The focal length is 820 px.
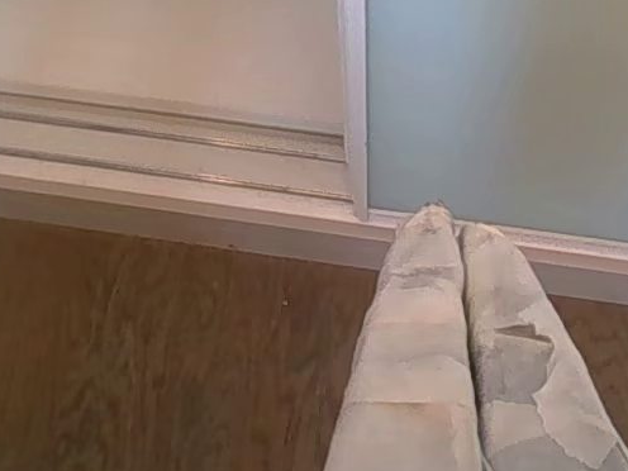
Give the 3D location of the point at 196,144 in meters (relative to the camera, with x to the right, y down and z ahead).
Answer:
(-0.109, -0.084, 0.791)

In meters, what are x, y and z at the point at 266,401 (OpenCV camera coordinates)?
(-0.042, 0.151, 0.736)

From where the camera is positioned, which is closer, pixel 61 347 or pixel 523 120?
pixel 523 120

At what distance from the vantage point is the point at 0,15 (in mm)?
878

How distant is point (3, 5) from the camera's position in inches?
34.84

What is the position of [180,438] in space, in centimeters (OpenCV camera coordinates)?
(-11.7, 18.0, 72.4)

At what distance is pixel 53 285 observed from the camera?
0.804m

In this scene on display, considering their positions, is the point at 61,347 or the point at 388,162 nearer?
the point at 388,162

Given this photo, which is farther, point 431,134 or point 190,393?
point 190,393

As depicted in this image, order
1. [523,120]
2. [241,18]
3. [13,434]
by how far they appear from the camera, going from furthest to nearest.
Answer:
[241,18] > [13,434] > [523,120]

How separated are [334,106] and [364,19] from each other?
26.5 centimetres

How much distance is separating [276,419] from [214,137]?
272mm

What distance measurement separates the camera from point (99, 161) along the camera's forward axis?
0.787 meters

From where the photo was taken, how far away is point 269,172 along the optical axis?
2.531 ft

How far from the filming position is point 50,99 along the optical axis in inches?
32.56

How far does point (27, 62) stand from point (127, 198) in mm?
190

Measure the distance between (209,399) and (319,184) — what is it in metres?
0.220

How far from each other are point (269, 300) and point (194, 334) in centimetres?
7.7

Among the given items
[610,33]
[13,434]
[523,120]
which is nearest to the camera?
[610,33]

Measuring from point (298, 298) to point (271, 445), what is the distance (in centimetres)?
14.4

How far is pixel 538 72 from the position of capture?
21.29 inches

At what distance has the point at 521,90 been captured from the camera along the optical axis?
559 millimetres

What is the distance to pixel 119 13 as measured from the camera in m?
0.871
